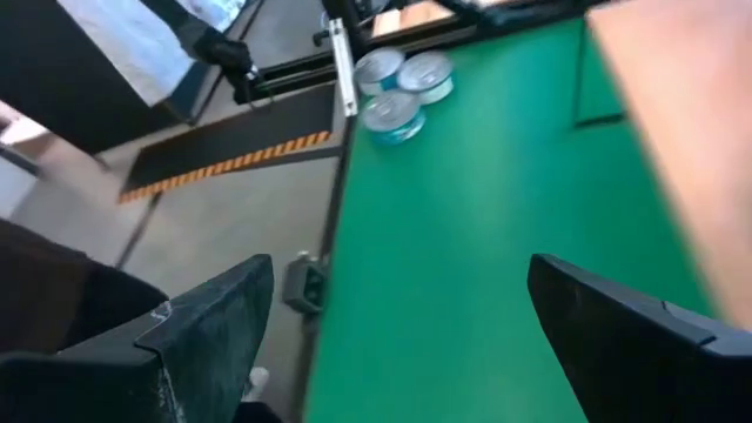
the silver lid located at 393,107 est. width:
0.083 meters
